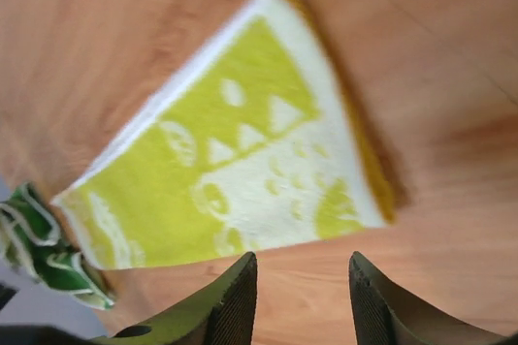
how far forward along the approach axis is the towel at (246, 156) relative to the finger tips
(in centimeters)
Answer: That'd be 8.7 cm.
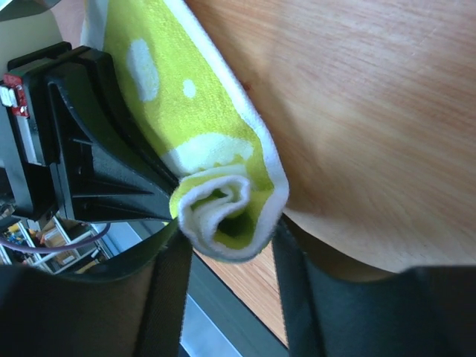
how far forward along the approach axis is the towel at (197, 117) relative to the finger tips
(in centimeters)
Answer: That'd be 3.7 cm.
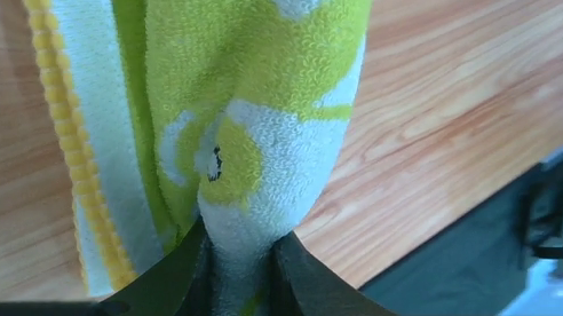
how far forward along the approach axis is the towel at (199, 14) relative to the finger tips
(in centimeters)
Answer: That'd be 0.6 cm.
